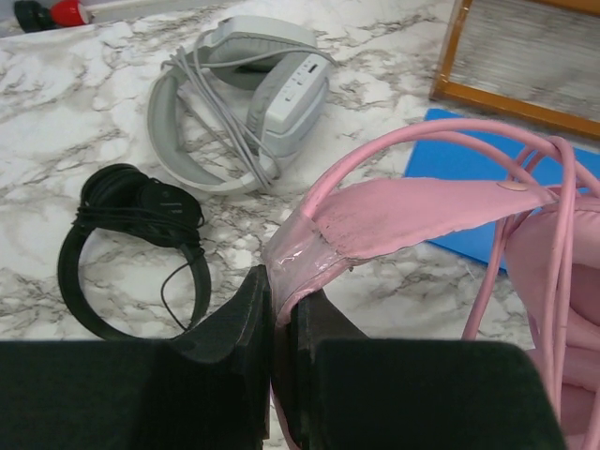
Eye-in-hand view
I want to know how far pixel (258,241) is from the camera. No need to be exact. Approx. 406 millimeters.
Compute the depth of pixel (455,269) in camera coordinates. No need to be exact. Approx. 394 millimeters.
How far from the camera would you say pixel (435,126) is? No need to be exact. Approx. 149 millimeters.
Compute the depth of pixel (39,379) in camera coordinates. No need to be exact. Approx. 31 millimeters.
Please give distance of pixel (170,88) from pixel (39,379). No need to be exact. Approx. 431 millimeters.
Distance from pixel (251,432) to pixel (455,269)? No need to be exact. Approx. 367 millimeters.
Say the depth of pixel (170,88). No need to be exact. Approx. 407 millimeters.
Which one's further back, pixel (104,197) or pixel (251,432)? Pixel (104,197).
